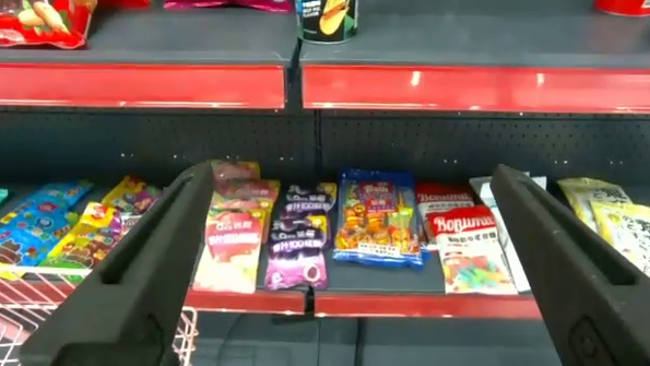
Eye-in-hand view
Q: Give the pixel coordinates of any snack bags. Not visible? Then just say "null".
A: (306, 235)
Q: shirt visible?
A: no
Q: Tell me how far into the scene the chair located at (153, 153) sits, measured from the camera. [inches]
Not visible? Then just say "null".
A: null
